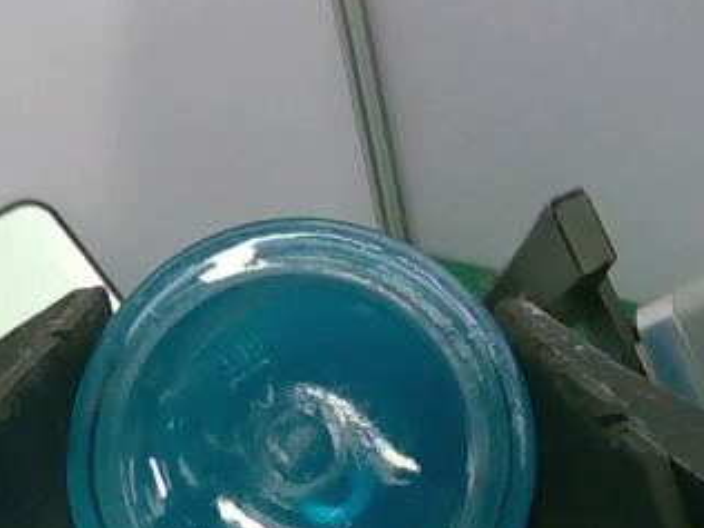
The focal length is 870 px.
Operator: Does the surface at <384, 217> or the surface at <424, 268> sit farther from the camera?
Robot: surface at <384, 217>
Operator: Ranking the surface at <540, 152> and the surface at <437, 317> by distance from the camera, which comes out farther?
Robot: surface at <540, 152>
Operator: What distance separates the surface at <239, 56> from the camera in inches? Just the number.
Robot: 31.8
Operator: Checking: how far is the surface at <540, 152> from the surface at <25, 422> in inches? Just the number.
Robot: 30.1
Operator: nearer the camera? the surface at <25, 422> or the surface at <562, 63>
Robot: surface at <25, 422>
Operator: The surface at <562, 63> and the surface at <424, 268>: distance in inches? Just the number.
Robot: 27.1
